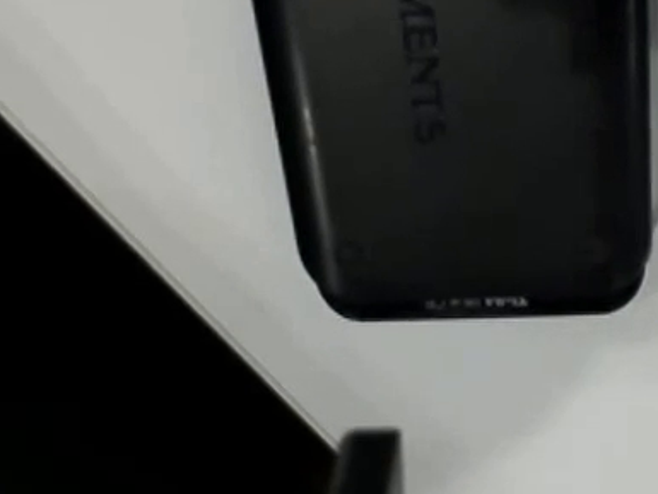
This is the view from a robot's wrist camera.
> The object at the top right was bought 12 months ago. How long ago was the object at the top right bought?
It was bought 12 months ago.
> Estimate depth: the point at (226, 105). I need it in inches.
12.2 inches
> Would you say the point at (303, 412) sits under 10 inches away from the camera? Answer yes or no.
No
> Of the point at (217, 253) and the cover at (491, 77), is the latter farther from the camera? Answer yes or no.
No
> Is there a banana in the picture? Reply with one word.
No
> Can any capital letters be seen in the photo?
Yes, some can be seen.
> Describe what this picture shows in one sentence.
A dark, rounded-corner device or case lies on a pale surface, with a black area at the lower left and a dark tip poking in at the bottom edge.
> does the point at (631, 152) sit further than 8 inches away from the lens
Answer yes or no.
Yes
